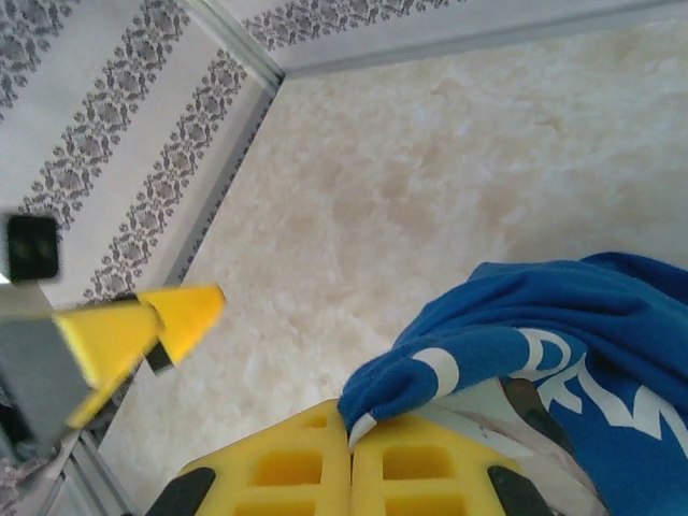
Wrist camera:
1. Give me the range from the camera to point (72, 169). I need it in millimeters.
Along the camera's viewing axis, point (72, 169) is 632 mm out.
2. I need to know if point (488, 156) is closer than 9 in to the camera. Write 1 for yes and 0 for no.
0
